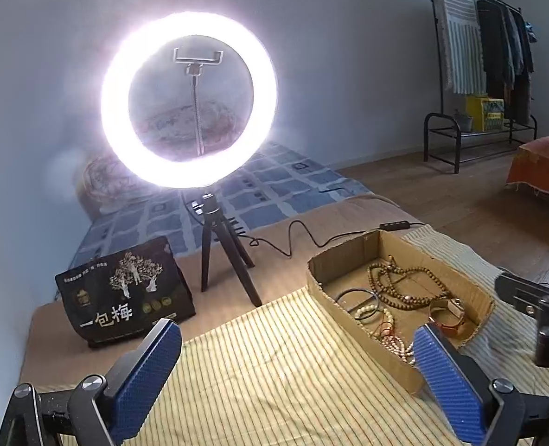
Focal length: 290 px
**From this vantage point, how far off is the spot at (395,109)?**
The camera is 192.5 cm from the spot at (395,109).

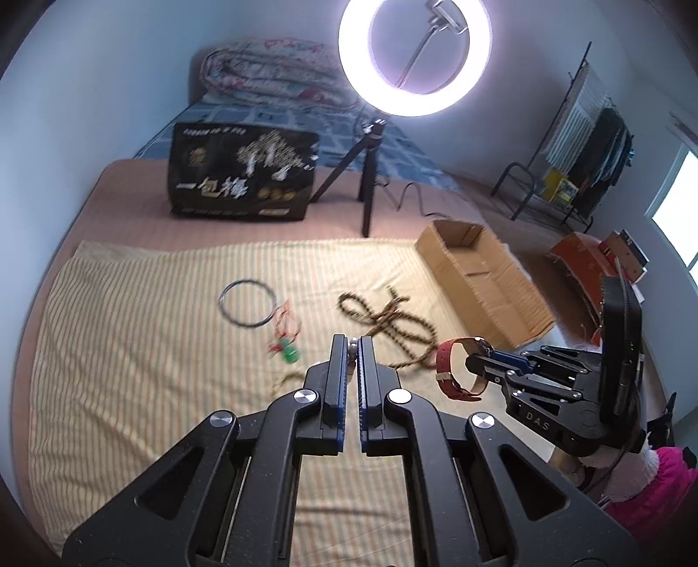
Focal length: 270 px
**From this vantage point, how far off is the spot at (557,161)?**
The camera is 150.2 cm from the spot at (557,161).

